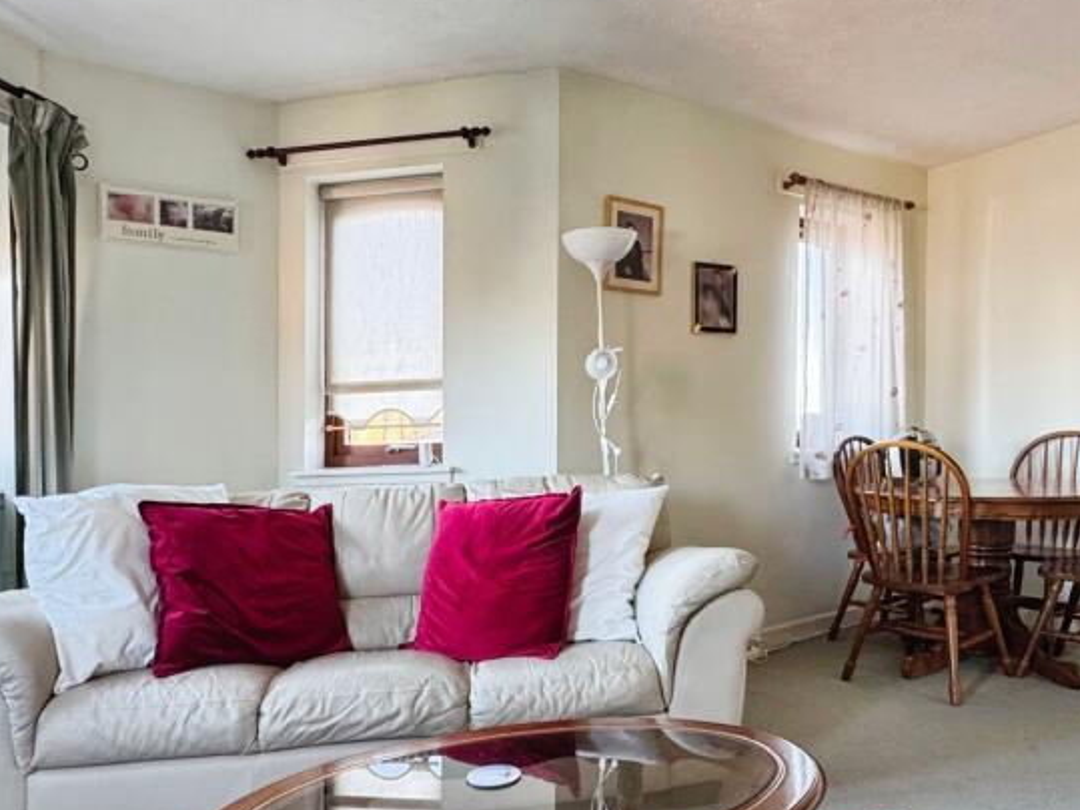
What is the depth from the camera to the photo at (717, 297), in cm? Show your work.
Opposite edges: (715, 262), (714, 334)
Actual span parallel to the image plane ≈ 31.1 cm
Span in the image = sqrt((715 - 714)^2 + (334 - 262)^2) = 72 px
Focal length ≈ 830 px
Distance from the camera = focal length * actual span / span in the image = 830 * 31.1 / 72 = 358.5 cm
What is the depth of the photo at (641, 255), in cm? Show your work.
Opposite edges: (633, 198), (633, 293)
Actual span parallel to the image plane ≈ 37.4 cm
Span in the image = 293 - 198 = 95 px
Distance from the camera = focal length * actual span / span in the image = 830 * 37.4 / 95 = 326.8 cm
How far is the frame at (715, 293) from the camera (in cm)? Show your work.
Opposite edges: (715, 262), (715, 334)
Actual span parallel to the image plane ≈ 31.1 cm
Span in the image = 334 - 262 = 72 px
Distance from the camera = focal length * actual span / span in the image = 830 * 31.1 / 72 = 358.5 cm
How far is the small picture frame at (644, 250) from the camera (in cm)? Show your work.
Opposite edges: (634, 198), (630, 292)
Actual span parallel to the image plane ≈ 37.2 cm
Span in the image = sqrt((634 - 630)^2 + (292 - 198)^2) = 94 px
Distance from the camera = focal length * actual span / span in the image = 830 * 37.2 / 94 = 328.5 cm
